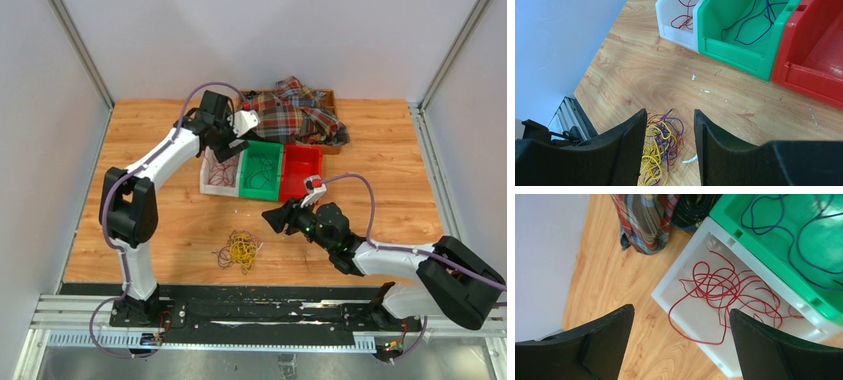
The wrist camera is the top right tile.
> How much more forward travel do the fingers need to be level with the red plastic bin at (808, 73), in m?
0.033 metres ahead.
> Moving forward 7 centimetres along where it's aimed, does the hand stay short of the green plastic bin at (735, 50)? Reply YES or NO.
YES
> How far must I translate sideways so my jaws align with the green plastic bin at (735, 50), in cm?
About 8.1 centimetres to the right, I think.
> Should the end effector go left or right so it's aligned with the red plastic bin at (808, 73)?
right
